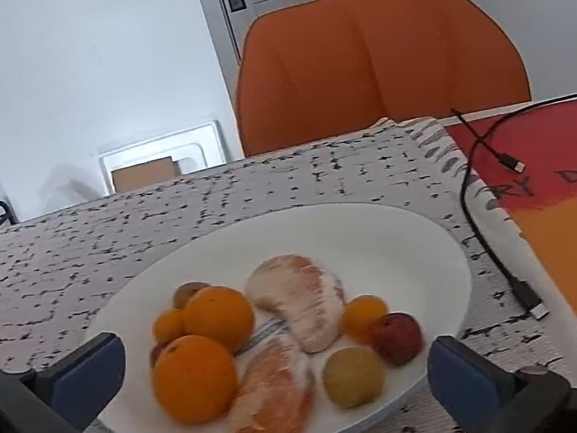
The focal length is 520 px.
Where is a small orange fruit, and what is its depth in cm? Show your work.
Location: (194, 380)
Edge pixels: (184, 336), (204, 423)
Span in pixels = √((204 - 184)² + (423 - 336)²) = 89 px
Actual span ≈ 4.1 cm
Depth = focal length · actual span / span in pixels = 520 · 4.1 / 89 = 24.0 cm
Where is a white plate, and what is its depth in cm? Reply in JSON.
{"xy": [391, 254], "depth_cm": 29.0}
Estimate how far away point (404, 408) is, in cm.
21.5
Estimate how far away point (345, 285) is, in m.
0.301
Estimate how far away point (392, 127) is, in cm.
56.3
